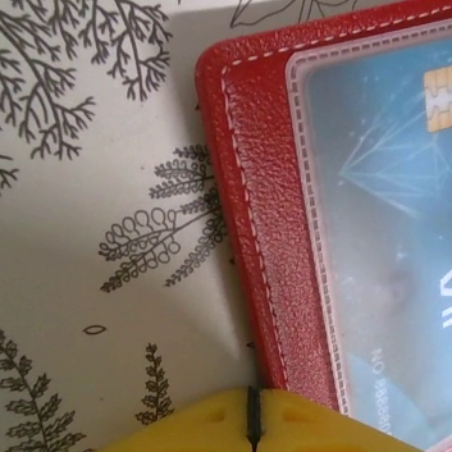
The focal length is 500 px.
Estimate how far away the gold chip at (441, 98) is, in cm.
9.2
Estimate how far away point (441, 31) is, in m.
0.089
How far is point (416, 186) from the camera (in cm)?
9.3
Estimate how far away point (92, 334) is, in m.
0.078
